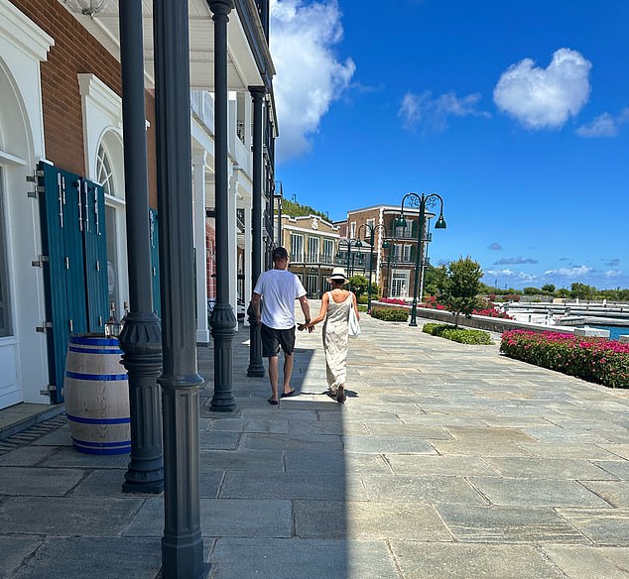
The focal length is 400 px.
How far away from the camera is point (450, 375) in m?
7.46

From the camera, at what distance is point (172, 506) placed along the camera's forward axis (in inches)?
76.9

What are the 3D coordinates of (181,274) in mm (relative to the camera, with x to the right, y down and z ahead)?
(-641, -74, 1919)

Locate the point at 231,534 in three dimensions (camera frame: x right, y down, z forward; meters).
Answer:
(-0.50, 1.48, 2.41)

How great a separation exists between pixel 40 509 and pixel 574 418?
219 inches

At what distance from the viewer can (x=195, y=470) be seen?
1.99 meters

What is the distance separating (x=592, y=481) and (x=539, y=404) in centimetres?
251

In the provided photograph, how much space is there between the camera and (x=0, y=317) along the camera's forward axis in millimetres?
4254

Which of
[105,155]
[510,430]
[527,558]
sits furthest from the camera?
[105,155]

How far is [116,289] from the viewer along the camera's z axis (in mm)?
6414

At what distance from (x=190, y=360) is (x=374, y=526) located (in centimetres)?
165

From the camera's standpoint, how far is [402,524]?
2592 mm

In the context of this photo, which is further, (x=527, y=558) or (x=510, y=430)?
(x=510, y=430)

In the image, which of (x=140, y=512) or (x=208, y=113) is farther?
(x=208, y=113)

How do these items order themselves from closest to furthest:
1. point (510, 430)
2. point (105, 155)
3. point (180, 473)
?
point (180, 473)
point (510, 430)
point (105, 155)

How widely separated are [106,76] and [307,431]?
5.50 m

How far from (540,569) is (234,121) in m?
11.7

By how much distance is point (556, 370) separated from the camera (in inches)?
324

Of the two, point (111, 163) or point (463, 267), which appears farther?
point (463, 267)

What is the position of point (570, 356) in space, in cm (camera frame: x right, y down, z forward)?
(501, 131, 779)

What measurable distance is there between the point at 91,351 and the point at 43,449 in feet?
3.50

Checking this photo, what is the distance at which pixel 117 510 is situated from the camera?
2594 mm

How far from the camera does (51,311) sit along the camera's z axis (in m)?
4.36
